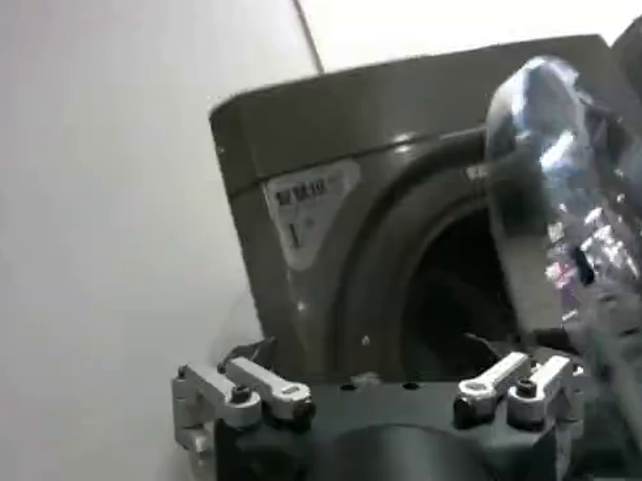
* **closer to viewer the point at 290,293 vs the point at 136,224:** the point at 290,293
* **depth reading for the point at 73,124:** 1.5 metres
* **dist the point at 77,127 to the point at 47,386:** 0.8 metres
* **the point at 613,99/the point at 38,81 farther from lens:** the point at 38,81
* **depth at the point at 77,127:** 1.5 metres
